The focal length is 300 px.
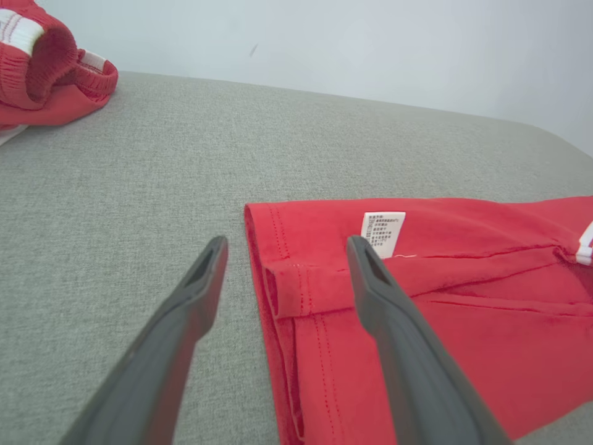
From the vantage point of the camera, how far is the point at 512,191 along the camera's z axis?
1.080 ft

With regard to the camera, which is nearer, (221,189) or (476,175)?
(221,189)

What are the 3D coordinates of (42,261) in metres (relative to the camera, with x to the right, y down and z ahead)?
(-0.135, 0.020, 0.150)

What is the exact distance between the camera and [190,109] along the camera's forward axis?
29.0 centimetres

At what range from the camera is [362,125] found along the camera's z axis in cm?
35.4

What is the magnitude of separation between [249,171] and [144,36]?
349mm

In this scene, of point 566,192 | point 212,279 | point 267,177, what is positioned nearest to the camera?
point 212,279

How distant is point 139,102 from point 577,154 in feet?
2.251

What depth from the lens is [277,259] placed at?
0.560ft

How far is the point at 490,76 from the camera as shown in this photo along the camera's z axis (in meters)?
0.647

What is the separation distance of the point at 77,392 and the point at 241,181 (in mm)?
160

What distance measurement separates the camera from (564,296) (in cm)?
22.4

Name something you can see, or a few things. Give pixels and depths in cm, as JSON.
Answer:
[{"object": "hem", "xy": [290, 291], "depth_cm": 15.2}]

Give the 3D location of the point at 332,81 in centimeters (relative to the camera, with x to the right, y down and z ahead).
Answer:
(6.5, -25.6, 55.7)

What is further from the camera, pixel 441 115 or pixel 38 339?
pixel 441 115

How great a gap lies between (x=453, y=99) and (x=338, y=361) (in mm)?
686

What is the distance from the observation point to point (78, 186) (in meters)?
0.189

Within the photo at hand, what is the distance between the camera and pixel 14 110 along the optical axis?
0.189 metres
